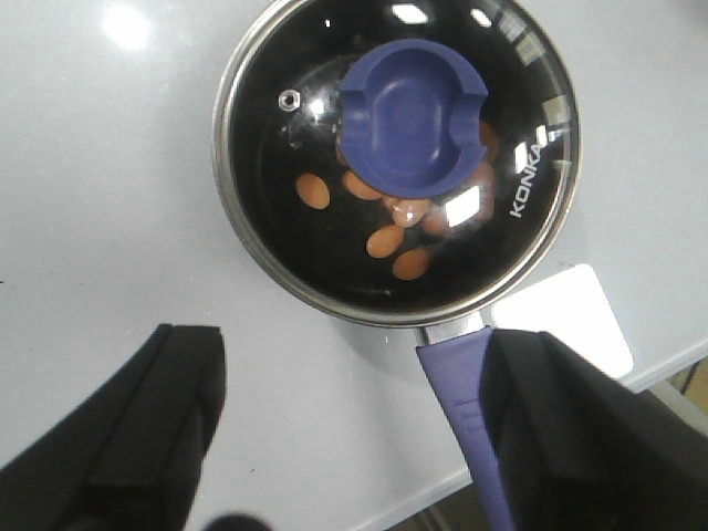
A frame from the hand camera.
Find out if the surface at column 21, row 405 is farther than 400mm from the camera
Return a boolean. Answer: false
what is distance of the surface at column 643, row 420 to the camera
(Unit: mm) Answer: Depth: 78mm.
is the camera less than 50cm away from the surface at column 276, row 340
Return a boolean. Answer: true
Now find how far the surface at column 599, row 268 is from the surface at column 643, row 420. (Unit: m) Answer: Straight line: 0.300m.
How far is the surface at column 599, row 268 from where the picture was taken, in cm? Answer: 35.4cm.
